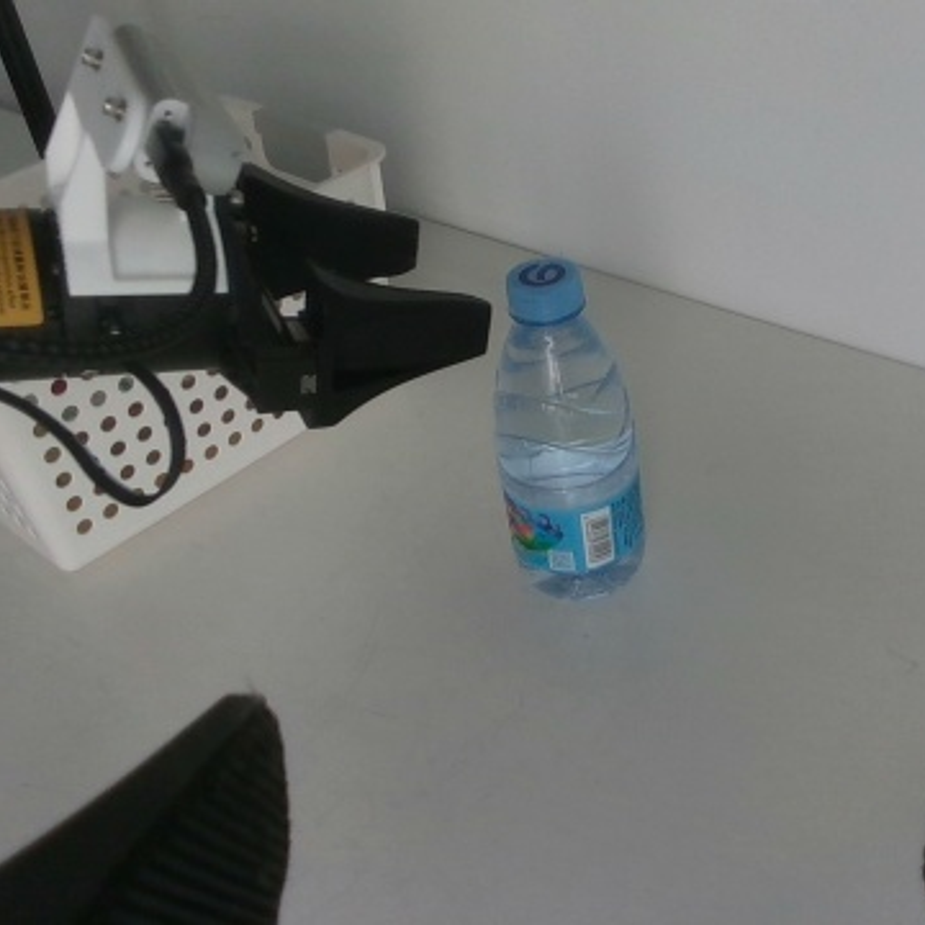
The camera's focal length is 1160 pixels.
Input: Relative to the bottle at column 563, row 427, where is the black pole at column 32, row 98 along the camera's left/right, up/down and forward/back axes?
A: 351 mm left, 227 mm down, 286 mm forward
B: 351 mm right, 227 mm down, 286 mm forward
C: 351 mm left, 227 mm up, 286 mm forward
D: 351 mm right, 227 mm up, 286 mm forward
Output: C
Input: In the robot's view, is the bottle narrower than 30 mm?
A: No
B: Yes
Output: A
